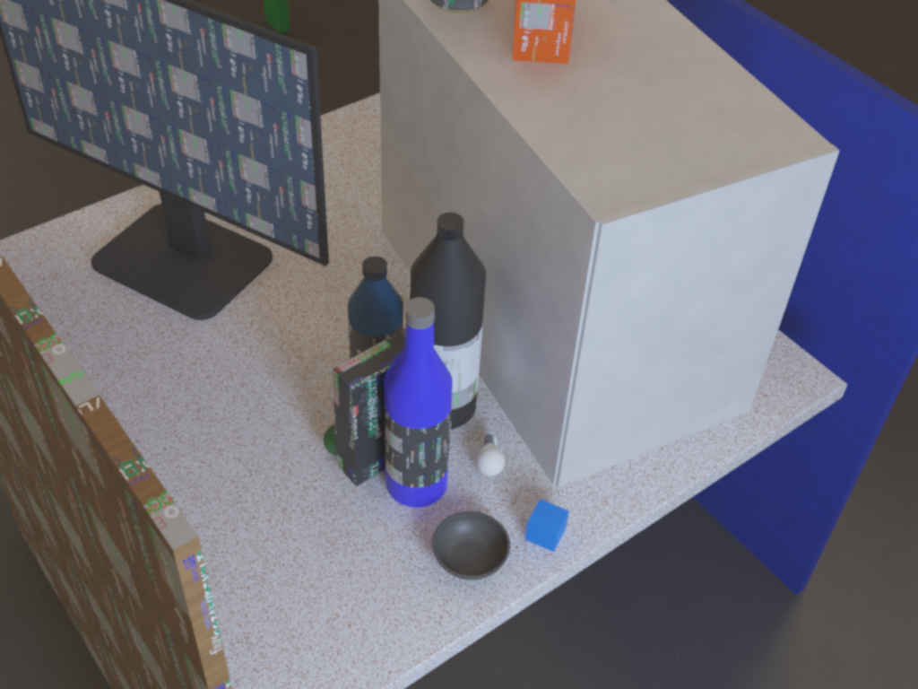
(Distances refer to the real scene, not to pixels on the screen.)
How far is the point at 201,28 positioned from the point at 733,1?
2.454 feet

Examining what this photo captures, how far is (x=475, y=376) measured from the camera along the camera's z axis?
1431 millimetres

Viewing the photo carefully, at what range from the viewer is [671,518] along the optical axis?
2184 millimetres

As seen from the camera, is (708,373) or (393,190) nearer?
(708,373)

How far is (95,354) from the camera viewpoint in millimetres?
1537

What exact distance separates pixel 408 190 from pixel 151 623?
27.71 inches

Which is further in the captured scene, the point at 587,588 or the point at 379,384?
the point at 587,588

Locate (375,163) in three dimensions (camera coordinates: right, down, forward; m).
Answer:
(-0.134, -0.288, 1.840)

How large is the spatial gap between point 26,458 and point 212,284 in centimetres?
35.4

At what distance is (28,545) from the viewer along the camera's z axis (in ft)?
6.851

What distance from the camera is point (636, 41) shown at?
133.5 cm

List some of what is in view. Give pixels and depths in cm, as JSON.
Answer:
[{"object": "monitor", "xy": [180, 135], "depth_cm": 147.5}, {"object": "bulb", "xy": [490, 457], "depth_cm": 140.1}]

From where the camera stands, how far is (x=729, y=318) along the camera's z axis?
133.1 centimetres

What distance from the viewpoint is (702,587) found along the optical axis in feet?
6.834

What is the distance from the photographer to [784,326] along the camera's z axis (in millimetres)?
1802

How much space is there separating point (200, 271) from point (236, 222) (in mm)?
141

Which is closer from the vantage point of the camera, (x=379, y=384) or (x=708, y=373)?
(x=379, y=384)

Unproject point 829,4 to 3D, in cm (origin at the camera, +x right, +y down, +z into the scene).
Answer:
(112.5, -103.3, 350.6)
